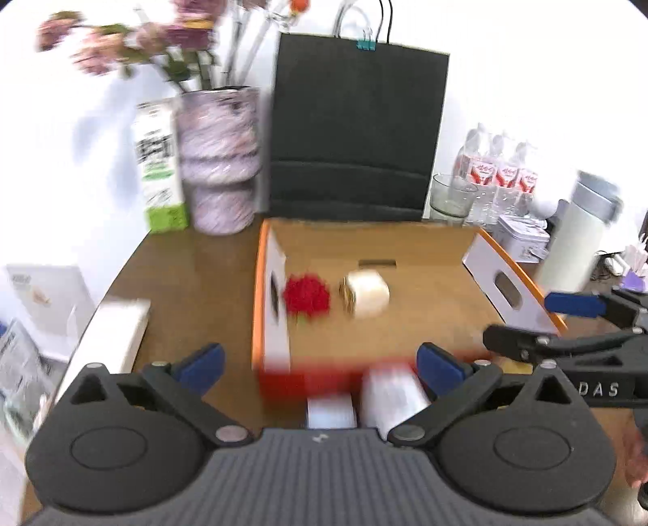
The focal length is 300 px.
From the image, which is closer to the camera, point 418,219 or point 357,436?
point 357,436

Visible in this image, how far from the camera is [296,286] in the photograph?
33.9 centimetres

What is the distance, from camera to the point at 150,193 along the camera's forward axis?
17.22 inches

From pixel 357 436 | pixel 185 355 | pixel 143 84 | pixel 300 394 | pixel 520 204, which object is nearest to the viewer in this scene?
pixel 357 436

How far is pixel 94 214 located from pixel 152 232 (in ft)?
0.790

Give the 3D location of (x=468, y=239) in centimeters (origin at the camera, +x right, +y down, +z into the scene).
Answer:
(23.0, -4.9, 43.4)

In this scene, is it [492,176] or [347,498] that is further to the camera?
[492,176]

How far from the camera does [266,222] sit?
0.374 meters

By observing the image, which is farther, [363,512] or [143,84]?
[143,84]

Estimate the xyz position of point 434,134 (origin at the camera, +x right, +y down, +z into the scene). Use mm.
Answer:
(167, -202, 396)

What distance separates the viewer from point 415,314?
1.166ft

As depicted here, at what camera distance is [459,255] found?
44.7 centimetres

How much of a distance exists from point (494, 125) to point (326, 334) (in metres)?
0.520

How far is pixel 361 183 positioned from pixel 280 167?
0.413 feet

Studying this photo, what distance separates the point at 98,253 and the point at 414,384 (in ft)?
2.481

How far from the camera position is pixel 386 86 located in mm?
364

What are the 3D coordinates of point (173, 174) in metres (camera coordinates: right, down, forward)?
(-0.241, -0.156, 0.433)

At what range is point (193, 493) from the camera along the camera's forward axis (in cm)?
3.9

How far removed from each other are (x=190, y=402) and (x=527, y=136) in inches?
27.98

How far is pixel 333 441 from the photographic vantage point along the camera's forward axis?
57mm

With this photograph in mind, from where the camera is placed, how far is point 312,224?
39.5cm

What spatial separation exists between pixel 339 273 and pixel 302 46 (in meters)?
0.326

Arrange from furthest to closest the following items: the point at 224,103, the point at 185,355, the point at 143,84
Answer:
1. the point at 143,84
2. the point at 224,103
3. the point at 185,355
